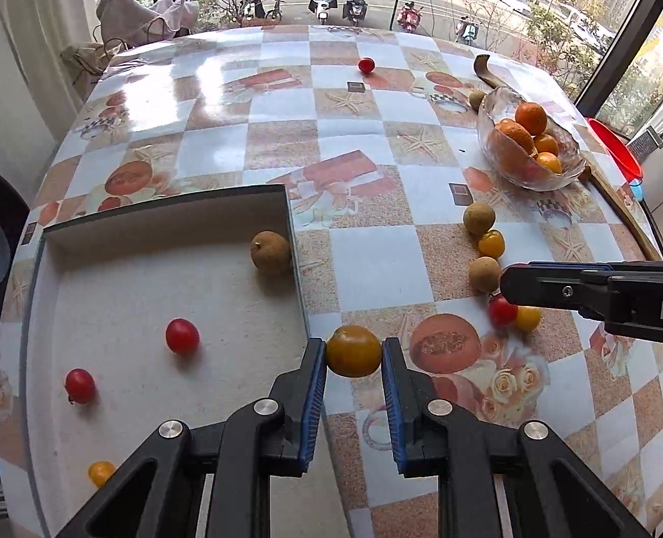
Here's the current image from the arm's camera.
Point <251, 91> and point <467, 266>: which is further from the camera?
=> point <251, 91>
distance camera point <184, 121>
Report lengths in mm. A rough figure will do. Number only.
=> 277
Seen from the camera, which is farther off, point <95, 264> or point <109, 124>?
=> point <109, 124>
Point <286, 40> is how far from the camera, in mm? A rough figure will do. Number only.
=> 357
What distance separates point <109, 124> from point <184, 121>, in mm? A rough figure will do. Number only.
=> 113
